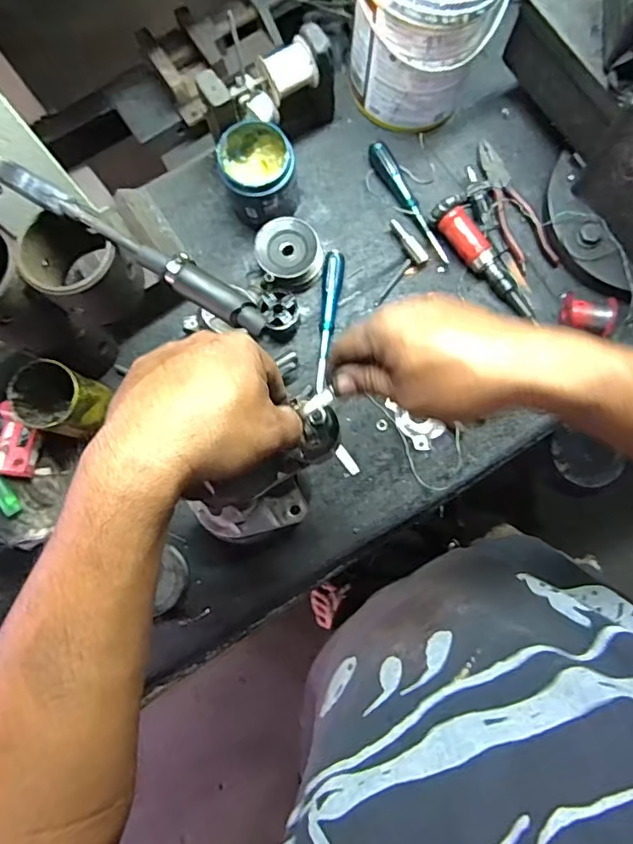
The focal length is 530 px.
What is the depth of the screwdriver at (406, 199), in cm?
72.1
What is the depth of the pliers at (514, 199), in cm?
73.1
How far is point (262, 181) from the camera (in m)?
0.639
